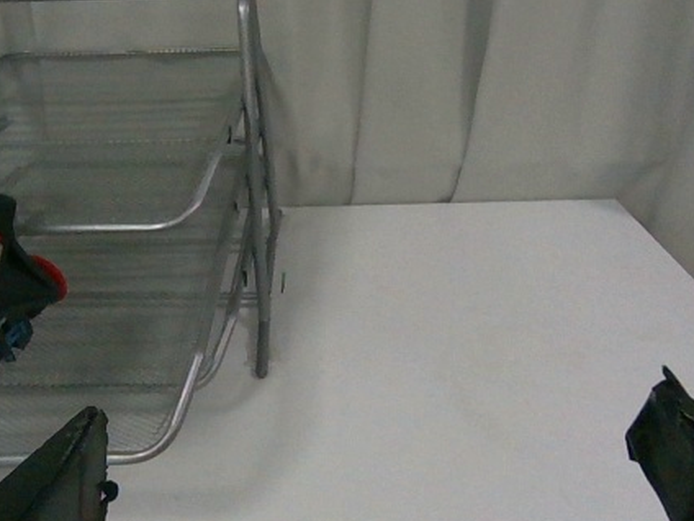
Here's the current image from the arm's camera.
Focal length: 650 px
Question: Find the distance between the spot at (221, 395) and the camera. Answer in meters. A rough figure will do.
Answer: approximately 0.49 meters

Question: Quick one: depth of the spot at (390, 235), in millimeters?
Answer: approximately 693 millimeters

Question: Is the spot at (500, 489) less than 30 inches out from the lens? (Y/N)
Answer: Y

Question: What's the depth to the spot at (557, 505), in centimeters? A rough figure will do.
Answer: approximately 41 centimeters

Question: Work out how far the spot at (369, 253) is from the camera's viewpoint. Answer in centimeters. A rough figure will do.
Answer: approximately 66 centimeters

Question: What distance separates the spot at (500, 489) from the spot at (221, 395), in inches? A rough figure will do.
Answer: approximately 8 inches

